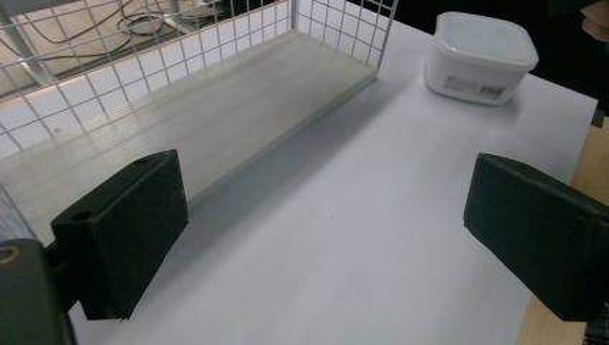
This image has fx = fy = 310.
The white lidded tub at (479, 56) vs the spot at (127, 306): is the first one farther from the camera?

yep

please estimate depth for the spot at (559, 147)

35.8 cm

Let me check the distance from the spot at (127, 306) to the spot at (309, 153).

26.1 cm

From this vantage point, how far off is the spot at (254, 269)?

23.7 cm

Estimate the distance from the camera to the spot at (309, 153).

32.0 cm

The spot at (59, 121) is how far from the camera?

31.9 cm

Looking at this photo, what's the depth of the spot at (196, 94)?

34.6 cm

